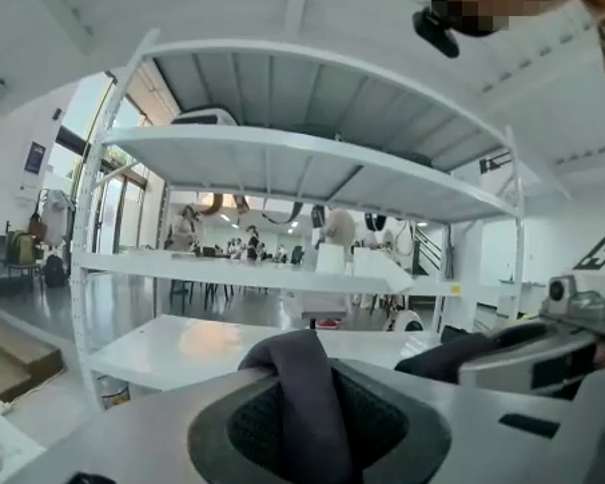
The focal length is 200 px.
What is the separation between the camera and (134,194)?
4.864 metres

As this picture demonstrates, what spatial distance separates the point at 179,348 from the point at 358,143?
1.569 metres

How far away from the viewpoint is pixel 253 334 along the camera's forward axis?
3.308 ft

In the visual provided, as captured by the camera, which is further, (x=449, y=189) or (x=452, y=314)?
(x=452, y=314)

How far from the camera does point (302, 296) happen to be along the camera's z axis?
1523mm

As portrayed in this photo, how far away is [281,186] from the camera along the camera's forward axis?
1123 mm

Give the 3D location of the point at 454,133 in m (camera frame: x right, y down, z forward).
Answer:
(0.877, -0.664, 0.954)

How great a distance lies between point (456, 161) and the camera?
1237 mm

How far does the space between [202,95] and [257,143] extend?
2.337 feet

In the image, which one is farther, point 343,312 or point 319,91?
point 343,312

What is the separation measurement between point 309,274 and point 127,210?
6431mm

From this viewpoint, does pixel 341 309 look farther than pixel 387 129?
Yes

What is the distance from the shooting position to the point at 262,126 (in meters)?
1.231

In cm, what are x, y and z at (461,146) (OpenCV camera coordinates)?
(101.3, -64.7, 105.5)

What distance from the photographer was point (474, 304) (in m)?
1.267

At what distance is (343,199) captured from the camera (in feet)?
4.042

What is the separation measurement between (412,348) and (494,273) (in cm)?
495.9

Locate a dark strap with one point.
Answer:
(310,440)
